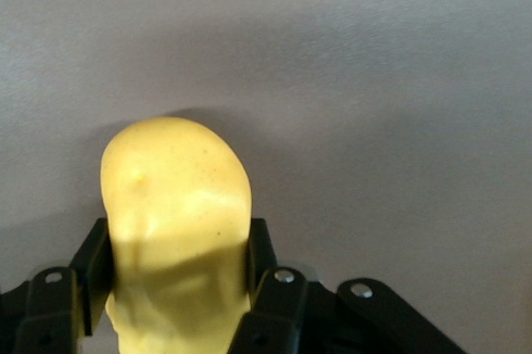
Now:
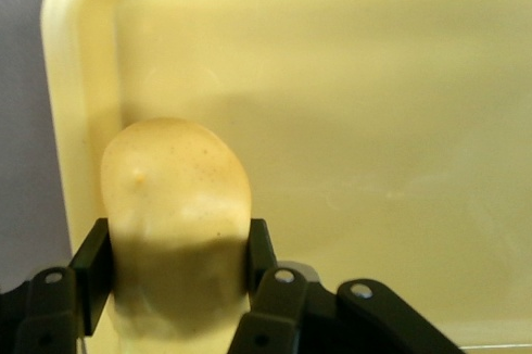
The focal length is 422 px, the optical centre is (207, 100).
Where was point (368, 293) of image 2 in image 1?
on the gripper
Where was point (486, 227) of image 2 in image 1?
out of view
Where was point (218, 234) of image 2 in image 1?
moved
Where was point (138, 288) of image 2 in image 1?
moved
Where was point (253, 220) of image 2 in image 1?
on the gripper
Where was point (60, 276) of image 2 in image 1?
on the gripper
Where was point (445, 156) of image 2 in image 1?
out of view
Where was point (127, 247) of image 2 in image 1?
moved
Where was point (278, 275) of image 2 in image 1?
on the gripper
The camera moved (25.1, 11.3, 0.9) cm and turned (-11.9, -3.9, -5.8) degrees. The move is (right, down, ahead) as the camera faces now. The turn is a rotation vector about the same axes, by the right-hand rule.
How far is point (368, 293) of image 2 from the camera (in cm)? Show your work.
Same point in image 1: it moves with the camera, so can't triangulate
Depth by eye ≈ 10.5 cm
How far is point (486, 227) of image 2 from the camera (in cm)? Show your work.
Same point in image 1: out of view, so can't triangulate
Depth by eye ≈ 23.7 cm
